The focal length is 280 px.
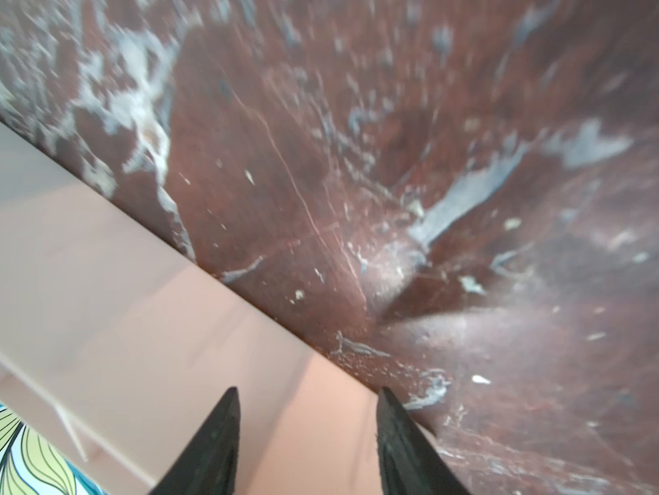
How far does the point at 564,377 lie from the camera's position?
9.8 cm

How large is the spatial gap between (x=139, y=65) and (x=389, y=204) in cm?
10.0

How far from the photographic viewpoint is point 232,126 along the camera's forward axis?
94 millimetres

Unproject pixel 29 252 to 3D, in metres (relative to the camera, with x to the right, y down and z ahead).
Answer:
(-0.125, 0.002, 0.105)

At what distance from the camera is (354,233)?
9.8 cm

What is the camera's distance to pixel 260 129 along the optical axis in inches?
3.58

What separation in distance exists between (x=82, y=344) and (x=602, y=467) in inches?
7.62

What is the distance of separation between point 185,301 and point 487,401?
13.1 cm

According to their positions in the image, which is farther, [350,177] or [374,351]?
[374,351]

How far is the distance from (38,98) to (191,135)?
9.2 cm

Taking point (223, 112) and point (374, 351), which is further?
point (374, 351)

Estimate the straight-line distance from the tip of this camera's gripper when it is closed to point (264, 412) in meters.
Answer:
0.024

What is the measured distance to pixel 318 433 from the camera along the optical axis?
112 millimetres

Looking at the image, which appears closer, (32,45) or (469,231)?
(469,231)

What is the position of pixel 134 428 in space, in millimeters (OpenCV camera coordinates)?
(-65, 56, 87)

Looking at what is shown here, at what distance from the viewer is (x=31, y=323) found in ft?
0.301

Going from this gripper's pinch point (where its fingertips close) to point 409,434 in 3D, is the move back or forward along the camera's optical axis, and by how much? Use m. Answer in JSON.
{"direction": "back", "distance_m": 0.021}

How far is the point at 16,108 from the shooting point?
129 millimetres

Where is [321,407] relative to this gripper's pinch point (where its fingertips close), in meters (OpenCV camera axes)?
(0.004, 0.014, 0.023)

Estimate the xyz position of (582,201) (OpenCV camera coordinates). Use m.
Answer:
(0.061, -0.010, 0.073)

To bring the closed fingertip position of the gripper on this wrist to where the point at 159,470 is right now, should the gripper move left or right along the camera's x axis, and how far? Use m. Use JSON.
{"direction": "left", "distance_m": 0.046}

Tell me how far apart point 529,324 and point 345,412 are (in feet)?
0.252

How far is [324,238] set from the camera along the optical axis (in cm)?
10.3

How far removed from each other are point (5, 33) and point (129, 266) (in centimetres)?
10.8

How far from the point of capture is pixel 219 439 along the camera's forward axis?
71 mm
